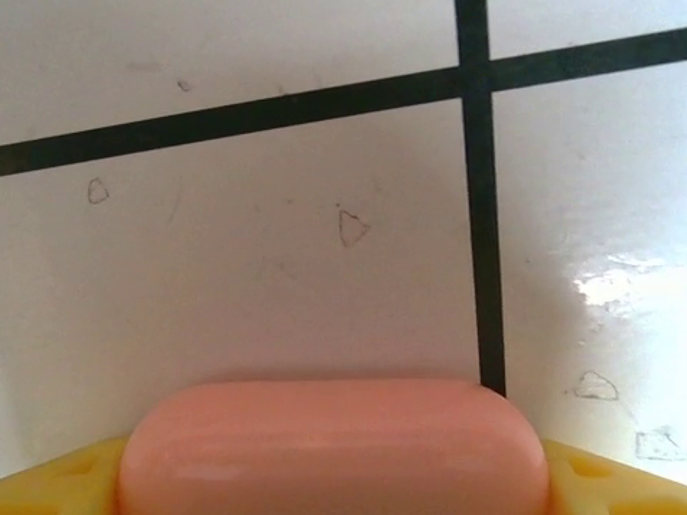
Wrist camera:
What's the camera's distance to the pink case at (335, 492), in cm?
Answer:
Approx. 6.9 cm.
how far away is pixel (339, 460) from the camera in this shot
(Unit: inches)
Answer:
Approx. 2.7 in.
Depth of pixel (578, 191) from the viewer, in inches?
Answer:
Approx. 3.1 in.
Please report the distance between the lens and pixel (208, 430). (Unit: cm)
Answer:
Approx. 7.2 cm.
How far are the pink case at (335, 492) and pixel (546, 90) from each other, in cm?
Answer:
Approx. 5.7 cm.
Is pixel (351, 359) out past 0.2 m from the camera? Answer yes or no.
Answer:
No.
